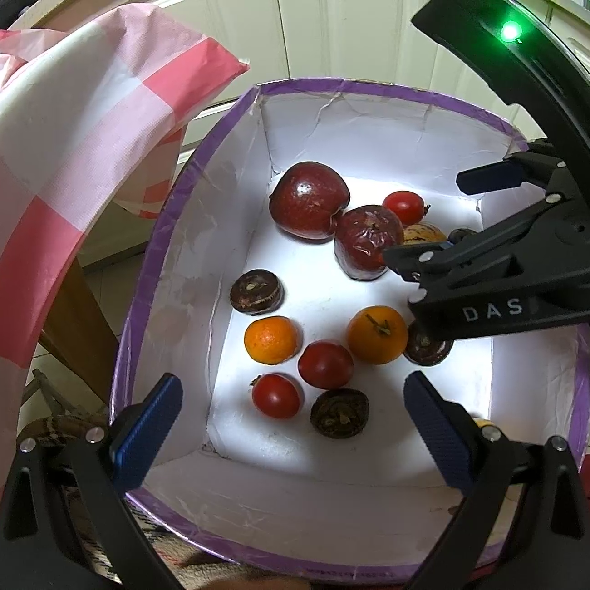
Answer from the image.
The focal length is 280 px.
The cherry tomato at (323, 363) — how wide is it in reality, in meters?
Roughly 0.040 m
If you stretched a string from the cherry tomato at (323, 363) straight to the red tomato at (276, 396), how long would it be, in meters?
Roughly 0.041 m
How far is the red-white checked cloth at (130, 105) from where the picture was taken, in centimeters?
Roughly 7.1 cm
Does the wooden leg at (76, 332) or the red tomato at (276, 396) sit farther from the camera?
The red tomato
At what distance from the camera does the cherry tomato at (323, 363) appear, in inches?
Roughly 7.5 in
